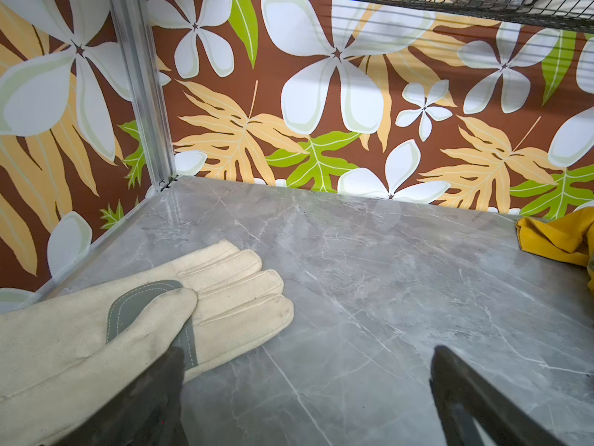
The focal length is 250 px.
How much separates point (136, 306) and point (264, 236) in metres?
0.171

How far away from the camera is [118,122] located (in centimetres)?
41.5

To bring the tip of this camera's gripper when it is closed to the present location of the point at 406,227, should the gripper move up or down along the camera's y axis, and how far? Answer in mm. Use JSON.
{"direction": "up", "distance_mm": 43}

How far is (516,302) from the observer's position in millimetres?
299

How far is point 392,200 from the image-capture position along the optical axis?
19.00 inches

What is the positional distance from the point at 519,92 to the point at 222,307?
0.559 m

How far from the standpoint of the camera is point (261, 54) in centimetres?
41.6

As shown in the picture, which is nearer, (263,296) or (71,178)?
(263,296)

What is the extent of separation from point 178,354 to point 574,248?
22.37 inches

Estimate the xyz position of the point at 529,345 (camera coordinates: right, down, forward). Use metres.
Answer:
(0.246, 0.121, 0.254)

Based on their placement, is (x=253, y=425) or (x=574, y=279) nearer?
(x=253, y=425)

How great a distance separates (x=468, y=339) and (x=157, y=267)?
0.356 m

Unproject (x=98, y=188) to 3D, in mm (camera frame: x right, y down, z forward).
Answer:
(-298, -48, 388)

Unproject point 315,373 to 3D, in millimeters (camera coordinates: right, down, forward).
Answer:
(16, 124, 220)

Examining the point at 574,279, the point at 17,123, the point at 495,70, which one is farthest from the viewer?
the point at 495,70

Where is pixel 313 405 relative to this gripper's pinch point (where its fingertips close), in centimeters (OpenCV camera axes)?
(1.1, 8.7, 10.6)

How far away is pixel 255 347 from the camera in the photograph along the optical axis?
0.229 metres

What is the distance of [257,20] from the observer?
1.287ft

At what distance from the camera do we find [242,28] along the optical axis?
40.0 centimetres

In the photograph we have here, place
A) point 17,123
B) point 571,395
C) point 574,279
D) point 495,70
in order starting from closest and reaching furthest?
point 571,395 → point 17,123 → point 574,279 → point 495,70

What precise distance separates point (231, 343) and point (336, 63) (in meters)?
0.415

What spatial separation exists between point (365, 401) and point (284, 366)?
73 mm

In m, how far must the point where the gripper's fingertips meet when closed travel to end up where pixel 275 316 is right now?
0.153

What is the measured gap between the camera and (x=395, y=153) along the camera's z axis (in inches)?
18.99

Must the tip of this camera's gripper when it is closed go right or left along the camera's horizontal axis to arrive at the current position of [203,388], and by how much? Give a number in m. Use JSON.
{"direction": "left", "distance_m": 0.078}

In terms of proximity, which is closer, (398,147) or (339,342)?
(339,342)

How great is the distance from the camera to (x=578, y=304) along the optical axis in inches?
11.95
